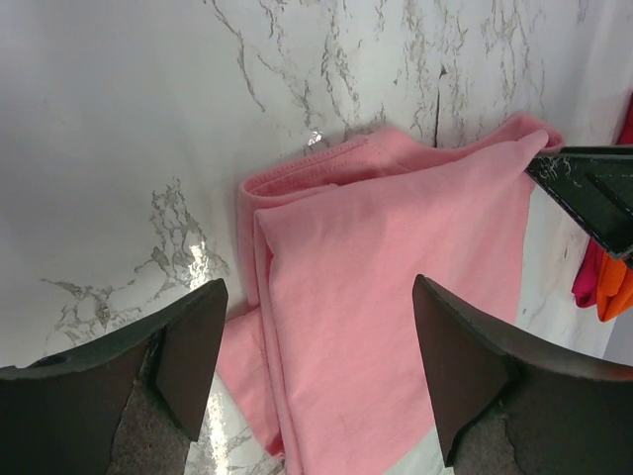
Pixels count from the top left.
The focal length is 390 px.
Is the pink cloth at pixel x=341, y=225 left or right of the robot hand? Right.
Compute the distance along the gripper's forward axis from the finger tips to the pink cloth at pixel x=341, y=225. 0.032 m.
